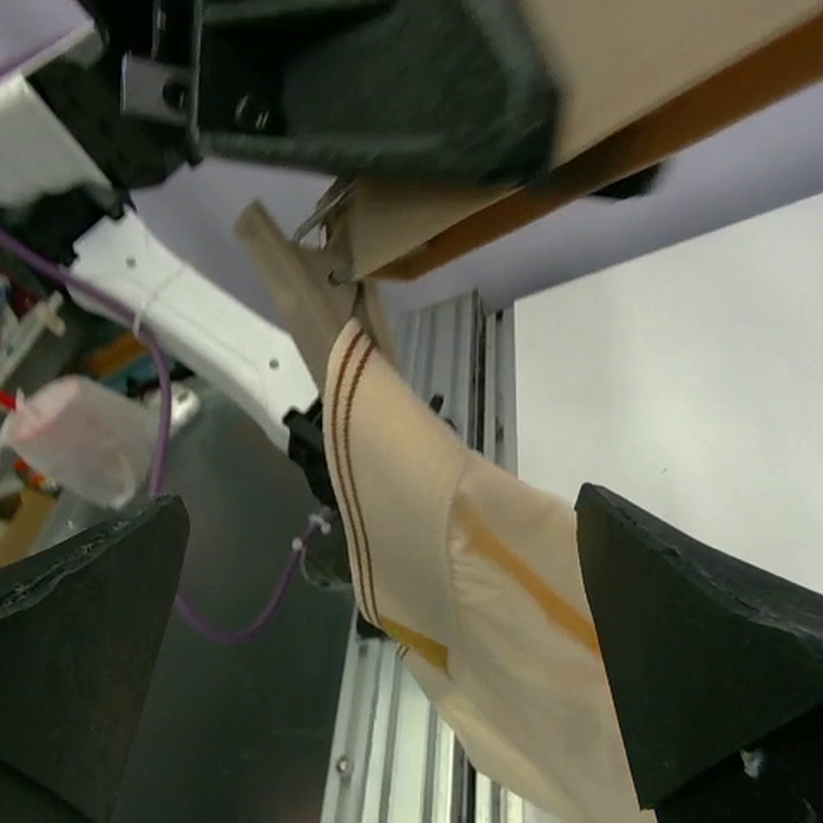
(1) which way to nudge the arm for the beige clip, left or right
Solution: left
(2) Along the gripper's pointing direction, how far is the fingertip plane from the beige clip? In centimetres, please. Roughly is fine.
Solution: 4
